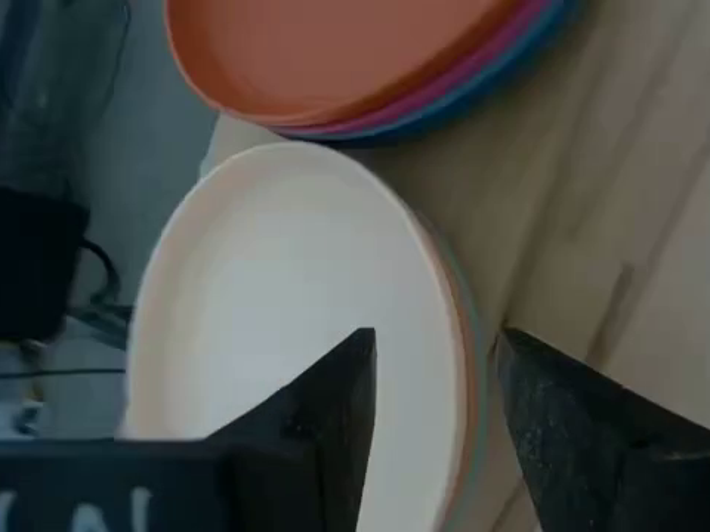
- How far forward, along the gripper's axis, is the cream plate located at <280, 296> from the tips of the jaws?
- 12.2 cm
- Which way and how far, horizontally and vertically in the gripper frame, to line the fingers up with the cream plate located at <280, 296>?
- left: 7.1 cm, down: 3.7 cm
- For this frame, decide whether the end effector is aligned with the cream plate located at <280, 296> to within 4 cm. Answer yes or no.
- no
